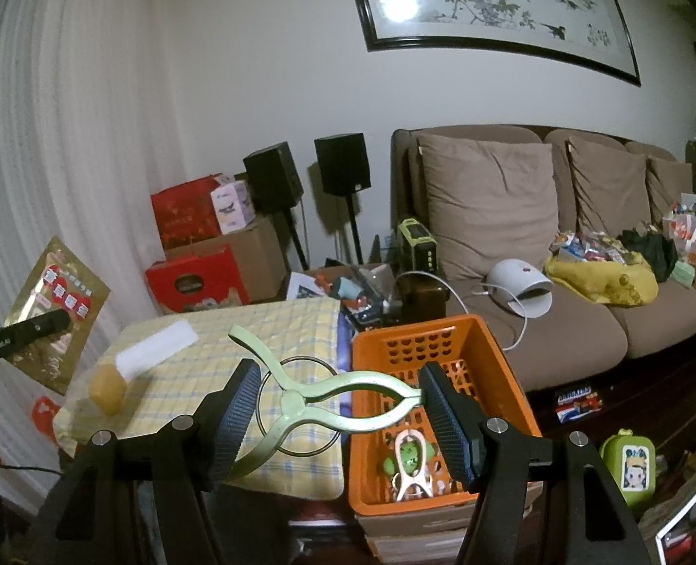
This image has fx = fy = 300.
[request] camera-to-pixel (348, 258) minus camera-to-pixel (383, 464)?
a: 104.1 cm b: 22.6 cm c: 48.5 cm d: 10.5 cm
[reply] a
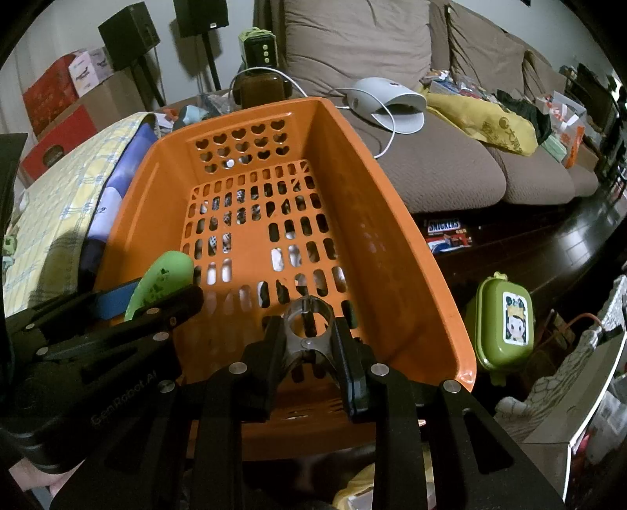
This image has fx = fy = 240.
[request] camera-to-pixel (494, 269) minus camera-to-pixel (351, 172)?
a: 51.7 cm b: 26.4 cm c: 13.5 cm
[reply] a
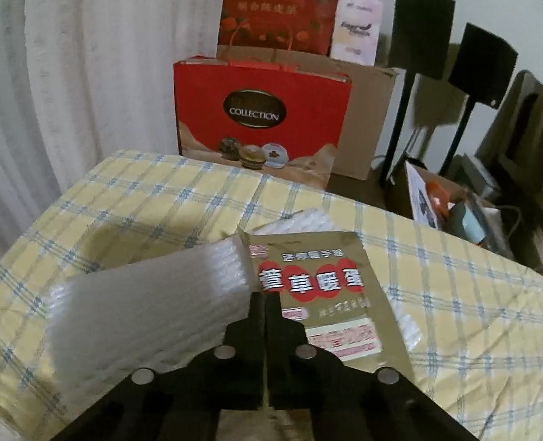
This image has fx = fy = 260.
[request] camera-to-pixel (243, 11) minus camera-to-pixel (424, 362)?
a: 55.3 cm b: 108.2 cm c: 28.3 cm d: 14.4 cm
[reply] c
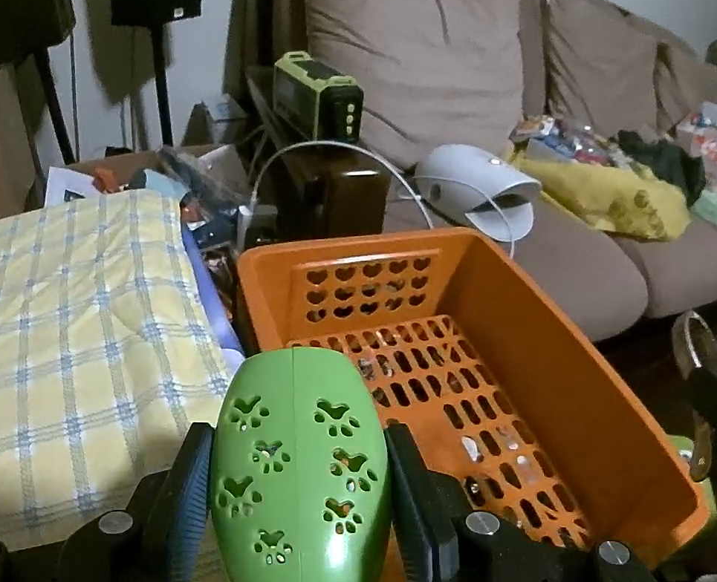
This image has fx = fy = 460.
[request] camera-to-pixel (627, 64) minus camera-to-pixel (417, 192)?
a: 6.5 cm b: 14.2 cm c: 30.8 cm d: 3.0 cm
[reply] c
